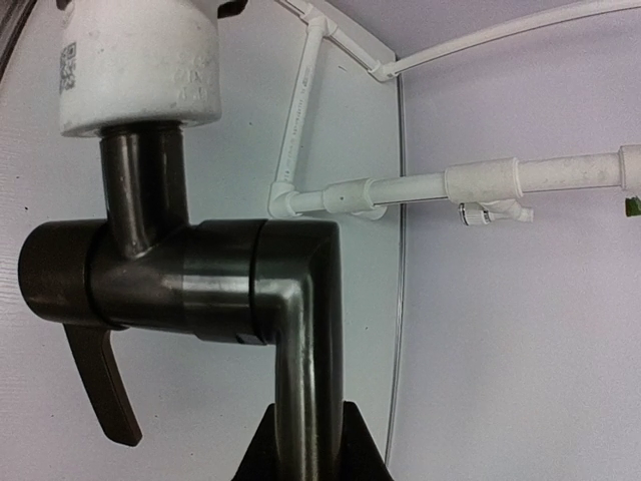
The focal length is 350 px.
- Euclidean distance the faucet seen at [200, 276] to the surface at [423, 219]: 0.699m
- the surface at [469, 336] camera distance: 0.607m
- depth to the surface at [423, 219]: 0.713m
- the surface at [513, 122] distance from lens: 0.582m
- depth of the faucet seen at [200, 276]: 0.064m
